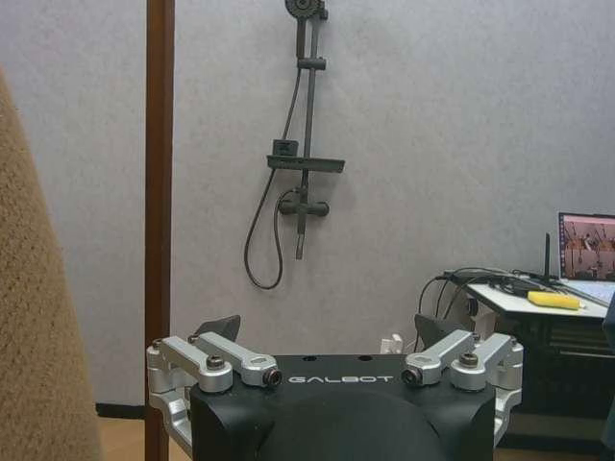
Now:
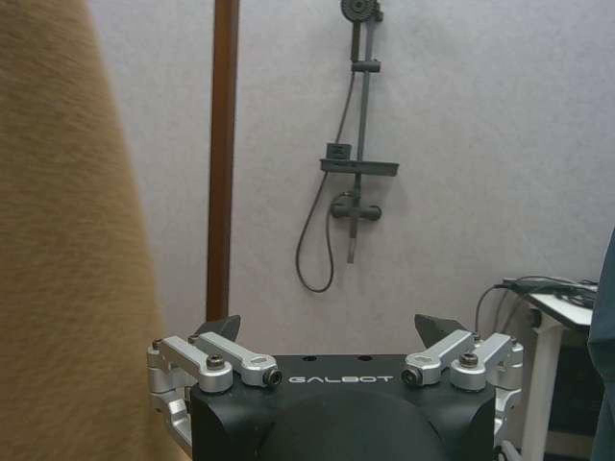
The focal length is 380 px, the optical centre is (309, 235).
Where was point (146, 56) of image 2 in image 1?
[80, 44]
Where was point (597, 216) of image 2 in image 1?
[525, 211]
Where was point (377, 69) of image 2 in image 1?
[322, 67]
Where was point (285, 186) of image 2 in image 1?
[232, 183]
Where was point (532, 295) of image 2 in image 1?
[469, 285]
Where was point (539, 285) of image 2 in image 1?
[475, 276]
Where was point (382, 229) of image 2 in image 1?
[330, 224]
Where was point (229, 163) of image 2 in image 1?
[166, 159]
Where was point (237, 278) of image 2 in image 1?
[184, 277]
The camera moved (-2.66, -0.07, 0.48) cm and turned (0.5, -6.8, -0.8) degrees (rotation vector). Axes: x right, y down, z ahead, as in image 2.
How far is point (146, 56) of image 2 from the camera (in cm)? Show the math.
Same point in image 1: (80, 44)
Lens distortion: small
With the camera's turn undone = (80, 44) rotated by (-0.5, 6.8, 0.8) degrees = (141, 57)
Parallax in x = 141 - 146 = -5 px, too small to triangulate
Depth ≈ 154.7 cm
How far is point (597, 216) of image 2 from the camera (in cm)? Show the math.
Same point in image 1: (525, 211)
Lens distortion: small
With the camera's turn undone = (525, 211) rotated by (-0.5, 6.8, 0.8) degrees = (590, 216)
Parallax in x = 590 - 597 = -7 px, too small to triangulate
Depth ≈ 136.4 cm
